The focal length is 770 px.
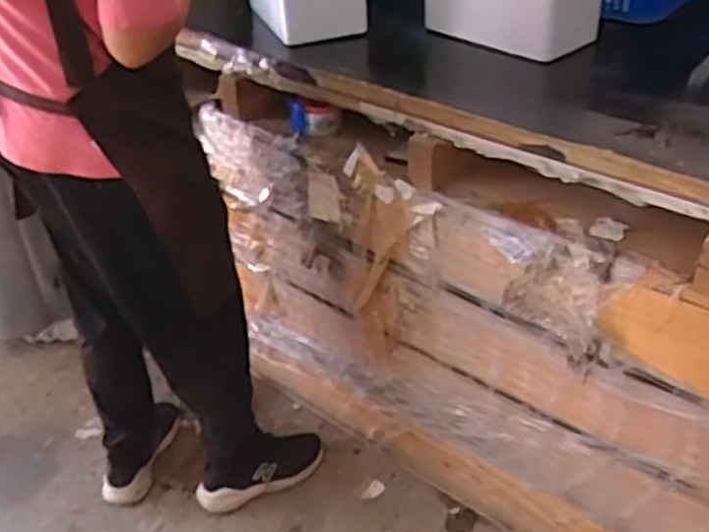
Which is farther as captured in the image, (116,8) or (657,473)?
(657,473)

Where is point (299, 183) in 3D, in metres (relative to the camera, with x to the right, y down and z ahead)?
(-0.096, -0.148, 1.361)

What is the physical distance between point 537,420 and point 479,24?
66.8 cm

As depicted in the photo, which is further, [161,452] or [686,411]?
[161,452]

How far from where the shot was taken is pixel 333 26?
1.35 metres

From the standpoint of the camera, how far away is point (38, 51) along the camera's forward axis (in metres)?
0.98

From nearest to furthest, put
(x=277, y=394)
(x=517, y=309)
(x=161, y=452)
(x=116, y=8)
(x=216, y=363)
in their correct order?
(x=116, y=8)
(x=517, y=309)
(x=216, y=363)
(x=161, y=452)
(x=277, y=394)

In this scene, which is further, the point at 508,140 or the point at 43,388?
the point at 43,388

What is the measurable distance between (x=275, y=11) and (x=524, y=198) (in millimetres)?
563

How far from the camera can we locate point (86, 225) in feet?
3.76

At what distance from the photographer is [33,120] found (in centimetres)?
103.4

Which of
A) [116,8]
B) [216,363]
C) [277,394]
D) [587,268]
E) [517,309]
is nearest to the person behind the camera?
[116,8]

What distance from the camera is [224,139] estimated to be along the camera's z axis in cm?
144.9

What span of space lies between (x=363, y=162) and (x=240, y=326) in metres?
0.38

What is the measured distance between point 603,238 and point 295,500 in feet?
2.73

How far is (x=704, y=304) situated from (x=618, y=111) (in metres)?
0.33

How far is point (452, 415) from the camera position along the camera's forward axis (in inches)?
54.13

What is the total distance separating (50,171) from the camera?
107.3 centimetres

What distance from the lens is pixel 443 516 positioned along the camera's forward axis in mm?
1498

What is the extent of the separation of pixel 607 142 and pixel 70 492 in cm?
121.8

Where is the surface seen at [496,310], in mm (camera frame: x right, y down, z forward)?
(223, 68, 1196)

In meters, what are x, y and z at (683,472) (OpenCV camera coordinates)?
(0.470, 0.292, 1.096)

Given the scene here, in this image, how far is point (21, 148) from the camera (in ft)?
3.48
